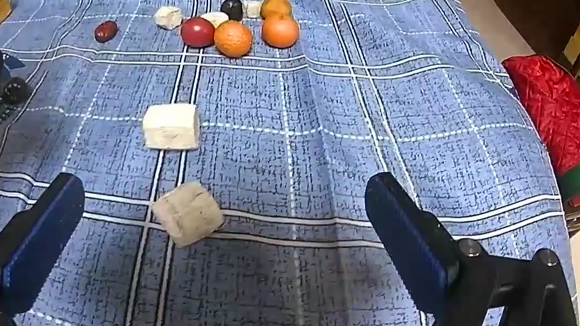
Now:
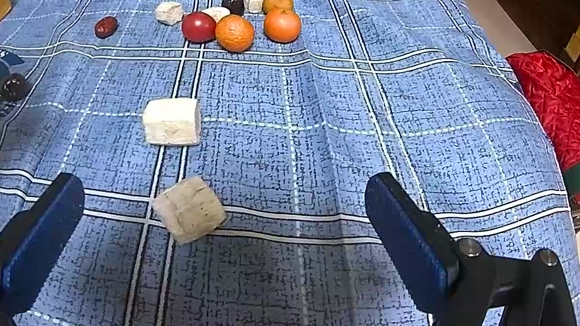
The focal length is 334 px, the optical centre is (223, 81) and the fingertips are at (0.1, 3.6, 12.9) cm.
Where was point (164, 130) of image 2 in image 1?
[163, 135]
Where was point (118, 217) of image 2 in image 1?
[118, 220]
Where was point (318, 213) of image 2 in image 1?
[314, 217]
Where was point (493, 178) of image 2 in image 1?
[487, 183]
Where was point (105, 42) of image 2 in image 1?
[105, 47]
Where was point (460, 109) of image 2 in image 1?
[456, 114]
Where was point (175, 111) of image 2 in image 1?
[175, 116]
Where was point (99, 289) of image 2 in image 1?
[101, 290]
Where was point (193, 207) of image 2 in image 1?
[192, 210]
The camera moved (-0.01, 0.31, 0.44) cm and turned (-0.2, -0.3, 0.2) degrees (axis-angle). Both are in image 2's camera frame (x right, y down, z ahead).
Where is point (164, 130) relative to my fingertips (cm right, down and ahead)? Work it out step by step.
Same point in image 1: (163, 135)
Lens distortion: small
Without the rotation = (163, 135) rotated by (0.2, 0.3, -0.2) degrees = (165, 134)
Shift in y = 134 - 130 = 4 px, too small to triangulate
Depth ~ 20.5 cm
Right of the camera = (x - centre x) * depth / focal length = (164 - 223) * 20.5 / 334 = -3.6 cm
Down from the camera = (y - centre y) * depth / focal length = (130 - 81) * 20.5 / 334 = 3.0 cm
From the fingertips = (right, down, depth) - fingertips = (-3.6, 3.0, 20.5) - (0.1, 3.6, 12.9) = (-3.7, -0.6, 7.6) cm
Is that point where the fingertips would close? no
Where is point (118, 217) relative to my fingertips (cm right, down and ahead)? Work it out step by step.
Same point in image 1: (118, 220)
Lens distortion: too large to triangulate
Depth ~ 17.5 cm
Right of the camera ~ -6.1 cm
Down from the camera ~ 7.9 cm
From the fingertips = (right, down, depth) - fingertips = (-6.1, 7.9, 17.5) - (0.1, 3.6, 12.9) = (-6.2, 4.3, 4.6) cm
Is that point where the fingertips would close? no
